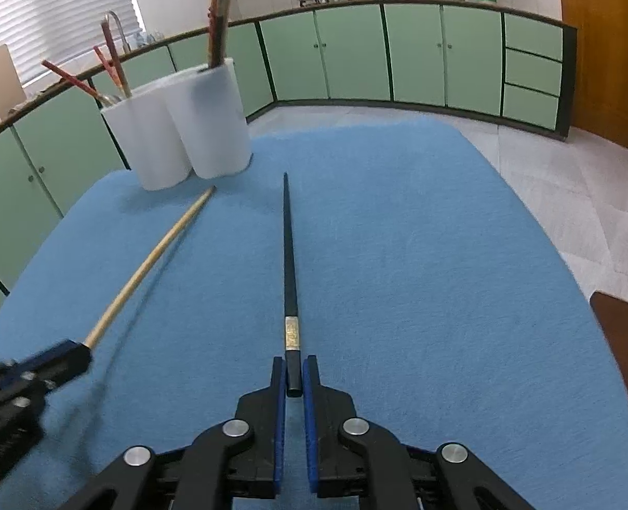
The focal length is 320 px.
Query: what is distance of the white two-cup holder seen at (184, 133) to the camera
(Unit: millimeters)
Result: 297mm
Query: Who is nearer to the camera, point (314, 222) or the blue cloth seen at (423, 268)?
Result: The blue cloth seen at (423, 268)
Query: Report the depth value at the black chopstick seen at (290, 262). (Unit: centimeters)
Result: 20.5cm
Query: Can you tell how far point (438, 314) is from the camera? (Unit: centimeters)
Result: 16.6cm
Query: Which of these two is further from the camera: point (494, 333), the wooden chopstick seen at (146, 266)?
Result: The wooden chopstick seen at (146, 266)
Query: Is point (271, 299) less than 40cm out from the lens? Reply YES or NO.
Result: YES
